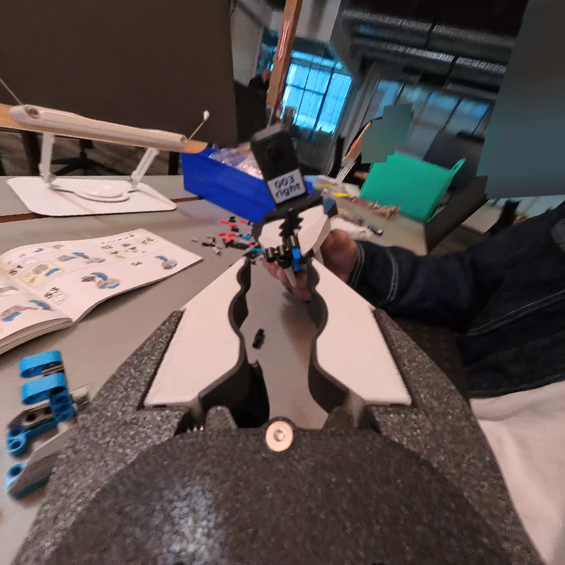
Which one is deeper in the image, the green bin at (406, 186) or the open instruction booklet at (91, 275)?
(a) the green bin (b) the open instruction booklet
a
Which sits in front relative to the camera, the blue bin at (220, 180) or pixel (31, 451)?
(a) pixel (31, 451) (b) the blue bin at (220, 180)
a
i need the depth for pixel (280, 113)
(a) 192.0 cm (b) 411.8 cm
b
